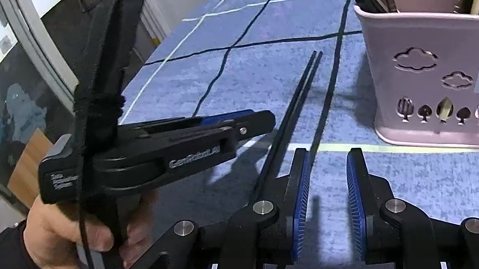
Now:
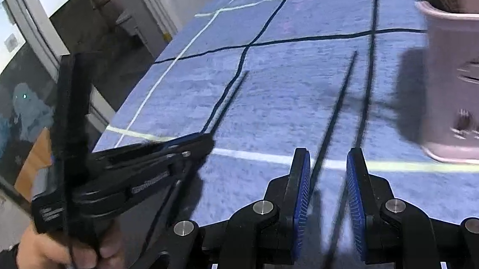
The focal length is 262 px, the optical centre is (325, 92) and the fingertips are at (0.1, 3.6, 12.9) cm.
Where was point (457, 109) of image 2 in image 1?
[399, 96]
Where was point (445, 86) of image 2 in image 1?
[385, 76]
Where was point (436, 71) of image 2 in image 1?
[376, 63]
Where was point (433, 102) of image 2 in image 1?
[378, 91]
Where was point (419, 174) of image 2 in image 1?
[371, 154]
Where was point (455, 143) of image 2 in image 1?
[402, 127]
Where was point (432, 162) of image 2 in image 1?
[383, 144]
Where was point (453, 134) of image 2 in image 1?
[400, 119]
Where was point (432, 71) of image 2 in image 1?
[373, 63]
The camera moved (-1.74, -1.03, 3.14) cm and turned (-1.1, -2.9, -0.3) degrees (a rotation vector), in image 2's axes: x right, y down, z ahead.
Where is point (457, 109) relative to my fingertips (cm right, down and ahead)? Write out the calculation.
Match in image 1: (399, 96)
Lens distortion: too large to triangulate
Depth by eye ≈ 13.1 cm
Right of the camera ≈ 7.3 cm
Down from the camera ≈ 0.9 cm
Offset = (right, down, depth) − fingertips = (7.3, 0.9, 13.1) − (0.1, 3.6, 12.9) = (7.2, -2.7, 0.2) cm
If I closed now, would that point be between the fingertips? no
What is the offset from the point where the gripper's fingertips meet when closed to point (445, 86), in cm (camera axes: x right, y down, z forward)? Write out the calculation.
Match in image 1: (385, 76)
Lens distortion: too large to triangulate
Depth by eye ≈ 12.4 cm
Right of the camera ≈ 6.2 cm
Down from the camera ≈ -0.3 cm
Offset = (right, down, depth) − fingertips = (6.2, -0.3, 12.4) − (0.1, 3.6, 12.9) = (6.1, -3.9, -0.5) cm
If I closed now, would that point be between the fingertips? no
